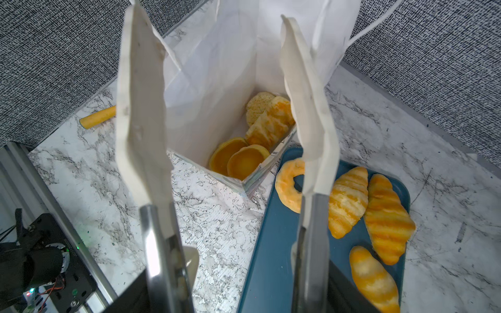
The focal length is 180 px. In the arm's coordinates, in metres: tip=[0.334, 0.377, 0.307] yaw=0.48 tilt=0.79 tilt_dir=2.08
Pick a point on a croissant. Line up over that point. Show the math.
Croissant: at (390, 225)
Spot straight below the gripper: (245, 222)
Offset right in the picture ≈ 0.256 m
Offset up in the picture ≈ -0.004 m
Picture right, in the arm's axes = (cos(yaw), sin(yaw)) = (cos(0.48), sin(0.48)) = (0.887, 0.462)
Picture up, in the arm's axes = (-sin(yaw), cos(yaw)) = (-0.462, 0.887)
Move = offset right × picture right + offset up × picture up = 0.256 × (0.887, 0.462) + (-0.004) × (-0.462, 0.887) = (0.229, 0.115) m
New position = tip + move = (0.334, 0.377) + (0.229, 0.115) = (0.563, 0.492) m
Length of the move = √(0.229² + 0.115²) = 0.256 m
Already lined up (within 0.02 m)? 0.256 ≥ 0.02, so no
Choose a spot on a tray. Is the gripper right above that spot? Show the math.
Tray: at (267, 294)
Spot straight below the gripper: (245, 222)
Offset right in the picture ≈ 0.040 m
Offset up in the picture ≈ -0.120 m
Picture right, in the arm's axes = (cos(yaw), sin(yaw)) = (cos(0.48), sin(0.48)) = (0.887, 0.462)
Picture up, in the arm's axes = (-sin(yaw), cos(yaw)) = (-0.462, 0.887)
Move = offset right × picture right + offset up × picture up = 0.040 × (0.887, 0.462) + (-0.120) × (-0.462, 0.887) = (0.091, -0.088) m
New position = tip + move = (0.334, 0.377) + (0.091, -0.088) = (0.425, 0.289) m
Length of the move = √(0.091² + (-0.088)²) = 0.127 m
Lined up (within 0.02 m)? 0.127 ≥ 0.02, so no
